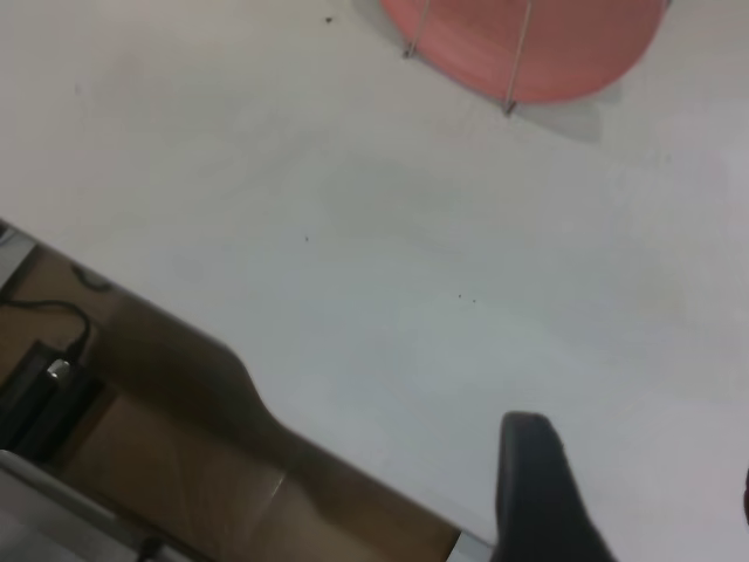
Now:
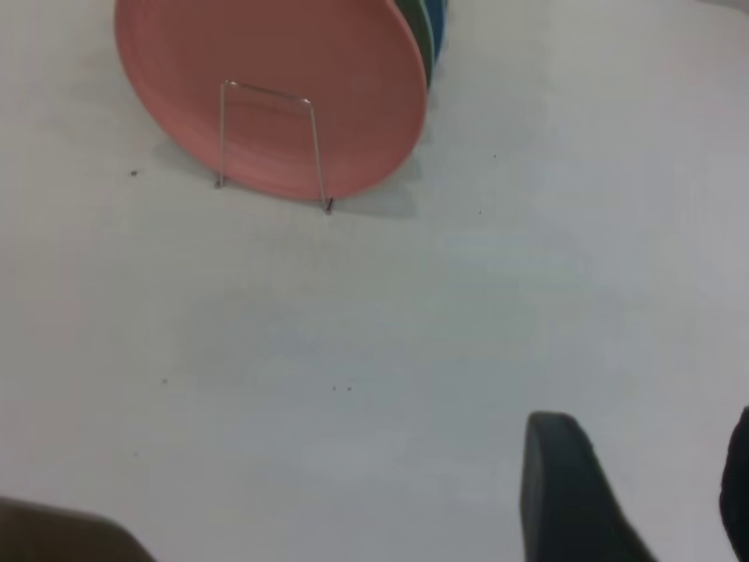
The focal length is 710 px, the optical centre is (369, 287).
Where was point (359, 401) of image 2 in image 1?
[479, 315]
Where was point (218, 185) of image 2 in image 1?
[406, 55]
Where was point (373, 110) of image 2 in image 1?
[594, 21]
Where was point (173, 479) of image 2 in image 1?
[290, 331]
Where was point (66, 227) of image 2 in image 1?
[252, 59]
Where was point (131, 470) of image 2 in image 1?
[256, 310]
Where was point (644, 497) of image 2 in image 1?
[729, 498]
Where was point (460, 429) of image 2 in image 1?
[568, 373]
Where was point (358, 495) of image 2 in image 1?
[450, 402]
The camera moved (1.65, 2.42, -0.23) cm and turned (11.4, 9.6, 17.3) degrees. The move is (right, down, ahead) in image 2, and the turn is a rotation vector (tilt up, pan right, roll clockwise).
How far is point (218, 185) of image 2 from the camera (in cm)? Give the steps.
Match in image 1: (406, 55)
Lens distortion: small
Without the rotation = (406, 55) rotated by (-11.4, -9.6, -17.3) degrees = (241, 217)
Parallax in y = 217 - 185 = 32 px
Pixels from centre = 217 - 287 = -70 px
Depth = (focal length · move down - pixels from centre · move ahead) / parallax = (710 · 2.42 - (-70) · (-0.23)) / 32 = (1718.2 - 16.1) / 32 = 1702.1 / 32 = 53.2 cm
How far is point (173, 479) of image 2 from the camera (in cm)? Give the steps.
Match in image 1: (290, 331)
Lens distortion: small
Without the rotation = (290, 331) rotated by (-11.4, -9.6, -17.3) degrees = (203, 521)
Parallax in y = 521 - 479 = 42 px
Pixels from centre = 521 - 287 = 234 px
Depth = (focal length · move down - pixels from centre · move ahead) / parallax = (710 · 2.42 - 234 · (-0.23)) / 42 = (1718.2 - (-53.82)) / 42 = 1772.02 / 42 = 42.2 cm
